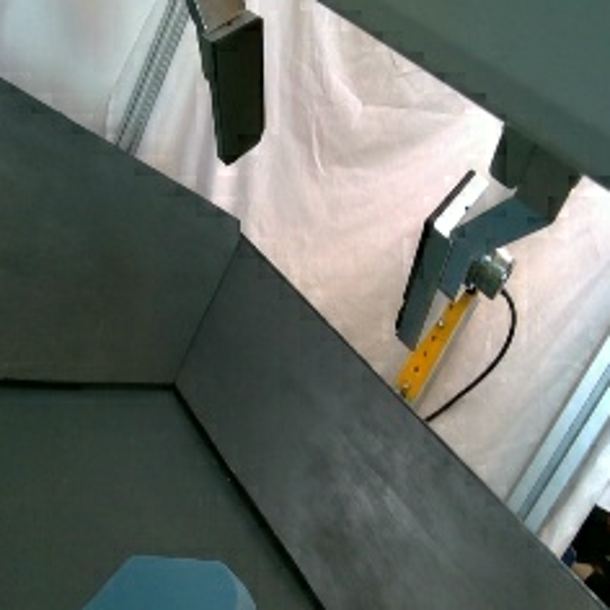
Q1. I'd like the distance from the camera to the spot at (210, 60). Answer in centimeters.
A1. about 13.6 centimetres

Q2. I'd like the distance from the camera to the spot at (381, 352). Answer in centimeters.
A2. about 61.0 centimetres

Q3. I'd like the distance from the camera to the spot at (208, 463). Answer in centimeters.
A3. about 44.8 centimetres

Q4. I'd like the distance from the camera to the spot at (122, 277). Answer in centimeters.
A4. about 44.7 centimetres

Q5. I'd like the distance from the camera to the spot at (494, 505). Answer in centimeters.
A5. about 44.5 centimetres

Q6. I'd like the distance from the camera to the spot at (546, 453). Answer in centimeters.
A6. about 48.9 centimetres

Q7. depth from camera for the spot at (489, 96)
Answer in centimeters.
A7. about 6.8 centimetres

